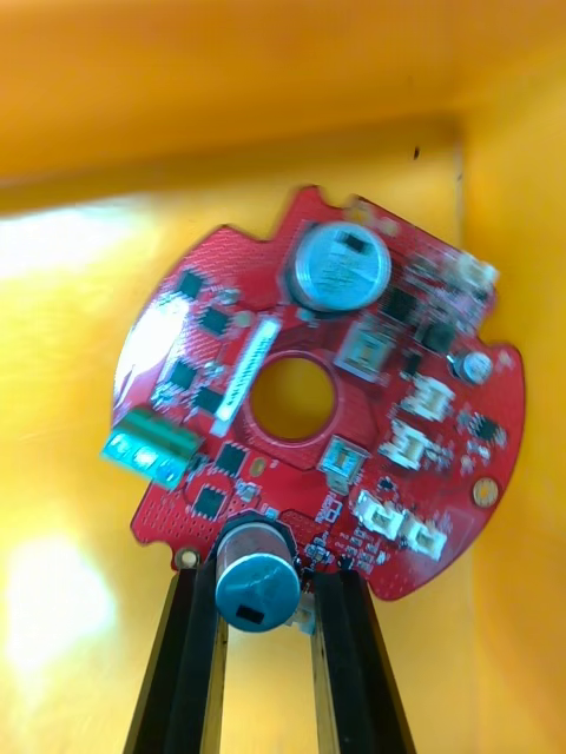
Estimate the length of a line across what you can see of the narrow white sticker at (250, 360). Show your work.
Real size: about 2.9 cm
Opposite edges: (213, 434), (273, 318)
Size in the image = sqrt((273 - 213)^2 + (434 - 318)^2) = 131 px
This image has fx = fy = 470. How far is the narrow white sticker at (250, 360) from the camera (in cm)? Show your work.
Depth = focal length * real size / size in the image = 470 * 2.9 / 131 = 10.4 cm
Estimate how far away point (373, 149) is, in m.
0.106
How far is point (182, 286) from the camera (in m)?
0.098
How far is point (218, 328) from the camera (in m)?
0.100
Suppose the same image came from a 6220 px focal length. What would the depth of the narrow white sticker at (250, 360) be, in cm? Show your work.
Depth = focal length * real size / size in the image = 6220 * 2.9 / 131 = 137.7 cm
